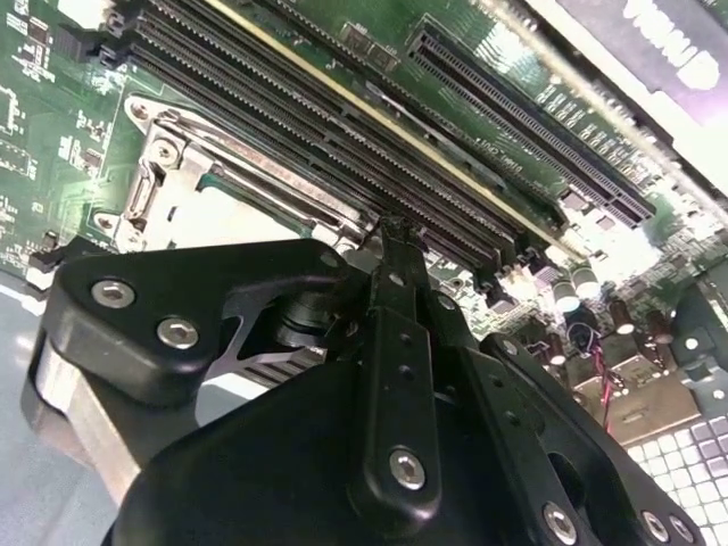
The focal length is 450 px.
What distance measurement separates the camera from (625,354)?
0.174 meters

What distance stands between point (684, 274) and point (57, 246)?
0.808 ft

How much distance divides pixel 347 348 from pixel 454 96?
78 mm

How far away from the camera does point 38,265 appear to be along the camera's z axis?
175 millimetres

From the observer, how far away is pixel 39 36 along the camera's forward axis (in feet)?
0.426

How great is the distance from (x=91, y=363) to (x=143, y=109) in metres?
0.103

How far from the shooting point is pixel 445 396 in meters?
0.093

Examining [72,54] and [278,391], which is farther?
[72,54]

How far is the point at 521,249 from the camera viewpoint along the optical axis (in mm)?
148

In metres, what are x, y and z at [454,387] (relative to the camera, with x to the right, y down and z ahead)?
(0.019, 0.024, 0.094)

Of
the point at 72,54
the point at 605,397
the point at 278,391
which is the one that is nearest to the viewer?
the point at 278,391

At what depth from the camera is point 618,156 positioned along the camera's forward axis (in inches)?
5.28

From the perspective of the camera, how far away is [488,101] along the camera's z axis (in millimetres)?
119

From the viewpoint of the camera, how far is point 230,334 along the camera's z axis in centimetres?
9.2

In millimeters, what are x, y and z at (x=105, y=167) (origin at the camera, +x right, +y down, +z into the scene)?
(-91, -37, 159)

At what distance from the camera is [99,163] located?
0.517 ft

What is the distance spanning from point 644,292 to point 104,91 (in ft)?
0.655

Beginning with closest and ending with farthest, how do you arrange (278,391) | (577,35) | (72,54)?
(577,35)
(278,391)
(72,54)

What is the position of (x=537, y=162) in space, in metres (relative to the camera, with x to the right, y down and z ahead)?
(0.054, -0.034, 0.139)

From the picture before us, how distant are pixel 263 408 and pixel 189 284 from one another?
27 millimetres

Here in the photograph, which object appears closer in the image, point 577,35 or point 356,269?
point 577,35

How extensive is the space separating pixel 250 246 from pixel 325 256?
0.019m
